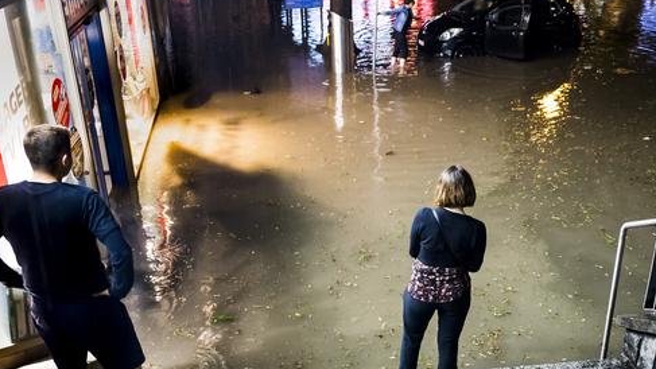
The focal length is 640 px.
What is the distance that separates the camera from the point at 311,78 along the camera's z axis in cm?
1441

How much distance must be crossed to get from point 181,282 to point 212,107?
6281 millimetres

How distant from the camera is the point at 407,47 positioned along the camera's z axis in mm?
15928

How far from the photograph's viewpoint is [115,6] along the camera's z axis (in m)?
9.07

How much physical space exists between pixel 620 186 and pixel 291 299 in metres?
5.12

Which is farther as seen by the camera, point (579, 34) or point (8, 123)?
point (579, 34)

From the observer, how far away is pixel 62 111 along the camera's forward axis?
624cm

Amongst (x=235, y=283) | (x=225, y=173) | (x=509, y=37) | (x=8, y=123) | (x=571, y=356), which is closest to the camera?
(x=8, y=123)

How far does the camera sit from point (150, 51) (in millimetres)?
11847

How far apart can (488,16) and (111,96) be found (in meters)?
10.3

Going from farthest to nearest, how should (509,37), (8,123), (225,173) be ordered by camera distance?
(509,37)
(225,173)
(8,123)

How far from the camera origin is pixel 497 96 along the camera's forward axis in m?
12.9

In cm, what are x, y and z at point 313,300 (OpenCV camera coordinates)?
(-16, 123, 677)

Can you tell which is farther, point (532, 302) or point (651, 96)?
point (651, 96)

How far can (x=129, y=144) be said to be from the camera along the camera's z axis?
9210mm

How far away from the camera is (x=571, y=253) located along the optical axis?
7.46 m

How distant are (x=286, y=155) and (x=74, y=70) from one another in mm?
4348

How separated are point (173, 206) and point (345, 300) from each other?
326 cm

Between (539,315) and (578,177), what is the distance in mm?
3535

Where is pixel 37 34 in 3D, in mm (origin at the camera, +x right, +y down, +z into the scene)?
(-2632, -1359, 5674)

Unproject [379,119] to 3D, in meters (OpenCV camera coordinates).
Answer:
(0.94, -1.20, 11.80)

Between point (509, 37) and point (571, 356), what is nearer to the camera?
point (571, 356)

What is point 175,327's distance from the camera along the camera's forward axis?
6.41 meters
